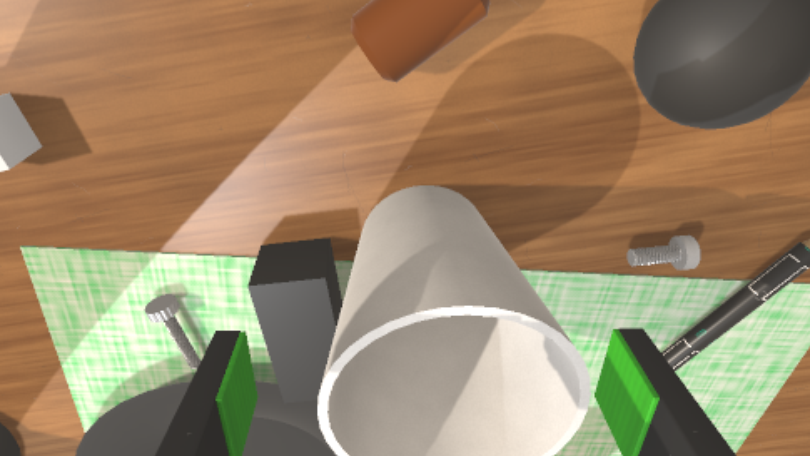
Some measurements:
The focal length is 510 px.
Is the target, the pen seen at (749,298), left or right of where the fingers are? Right.
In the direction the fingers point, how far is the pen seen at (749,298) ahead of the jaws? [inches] 4.1 inches.
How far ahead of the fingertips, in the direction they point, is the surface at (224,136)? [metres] 0.105 metres.
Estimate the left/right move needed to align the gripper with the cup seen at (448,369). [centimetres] Right 1.6 centimetres.
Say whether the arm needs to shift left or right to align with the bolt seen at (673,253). Right.
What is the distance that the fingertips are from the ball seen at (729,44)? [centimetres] 12.3 centimetres.
